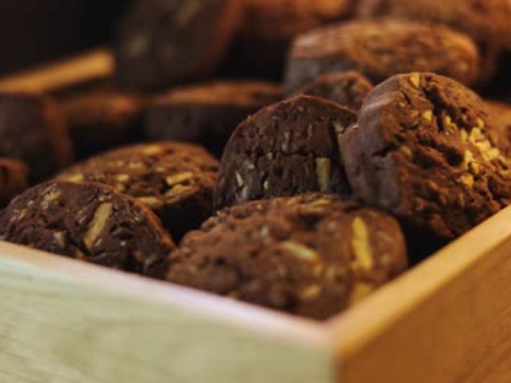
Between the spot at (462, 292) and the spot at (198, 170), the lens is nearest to the spot at (462, 292).
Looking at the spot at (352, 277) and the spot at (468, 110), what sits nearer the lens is the spot at (352, 277).
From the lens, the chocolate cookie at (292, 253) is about 31 cm away.
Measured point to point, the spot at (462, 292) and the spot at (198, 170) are 12 cm apart.
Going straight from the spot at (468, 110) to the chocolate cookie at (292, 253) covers 8 cm.
